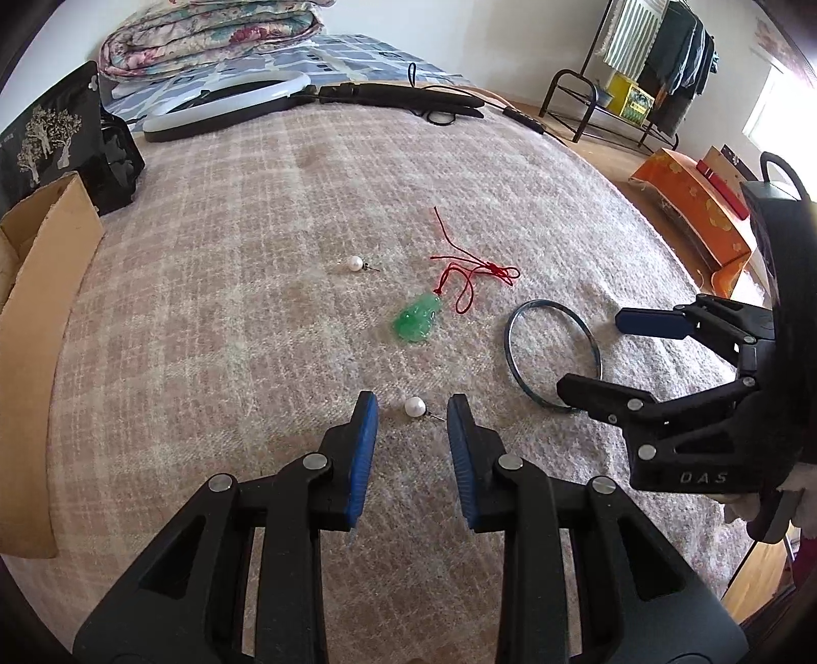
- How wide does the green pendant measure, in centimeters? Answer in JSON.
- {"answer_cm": 1.6}
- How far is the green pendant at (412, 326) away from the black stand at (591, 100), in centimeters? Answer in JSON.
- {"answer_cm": 184.4}
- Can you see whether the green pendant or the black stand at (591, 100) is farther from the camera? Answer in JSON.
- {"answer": "black stand"}
